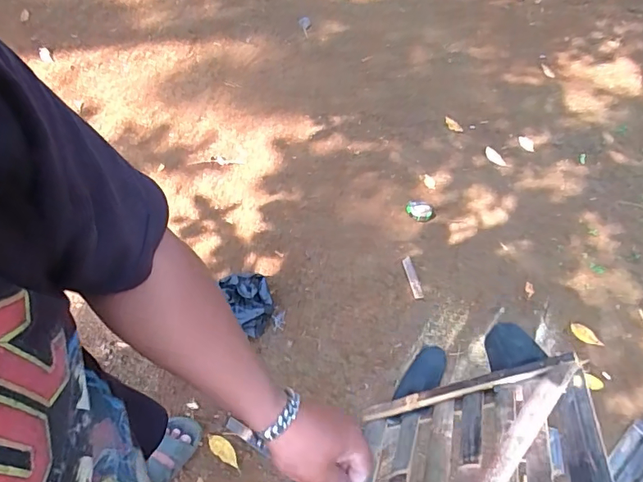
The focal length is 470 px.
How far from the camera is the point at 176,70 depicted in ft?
6.23

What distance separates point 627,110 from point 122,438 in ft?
7.41

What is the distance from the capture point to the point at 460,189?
1.74 m

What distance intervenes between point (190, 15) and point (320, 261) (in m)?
1.30

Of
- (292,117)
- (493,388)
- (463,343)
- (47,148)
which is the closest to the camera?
(47,148)

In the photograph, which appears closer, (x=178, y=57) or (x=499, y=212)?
(x=499, y=212)

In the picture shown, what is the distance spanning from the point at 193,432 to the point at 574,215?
4.728 feet

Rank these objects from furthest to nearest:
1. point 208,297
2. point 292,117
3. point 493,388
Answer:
point 292,117 → point 493,388 → point 208,297

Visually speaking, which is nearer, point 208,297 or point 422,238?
point 208,297

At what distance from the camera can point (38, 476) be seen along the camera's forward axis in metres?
0.20

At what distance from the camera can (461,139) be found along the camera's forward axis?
1858 mm

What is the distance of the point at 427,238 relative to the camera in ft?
5.30

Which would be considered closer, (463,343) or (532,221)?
(463,343)

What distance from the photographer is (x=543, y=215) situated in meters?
1.72

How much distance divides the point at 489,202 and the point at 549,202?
21.8 centimetres

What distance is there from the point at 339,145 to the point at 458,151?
0.45m

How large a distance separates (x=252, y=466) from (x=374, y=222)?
841mm

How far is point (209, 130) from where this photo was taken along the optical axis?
1757mm

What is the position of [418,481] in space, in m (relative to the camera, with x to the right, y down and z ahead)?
(0.111, 0.277, 0.556)

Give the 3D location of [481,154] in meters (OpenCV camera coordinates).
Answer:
(0.595, -0.325, 1.835)

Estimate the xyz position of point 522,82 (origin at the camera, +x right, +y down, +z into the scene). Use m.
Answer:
(0.826, -0.658, 2.039)

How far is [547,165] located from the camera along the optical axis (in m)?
1.84

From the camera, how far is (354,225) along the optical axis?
1604 mm
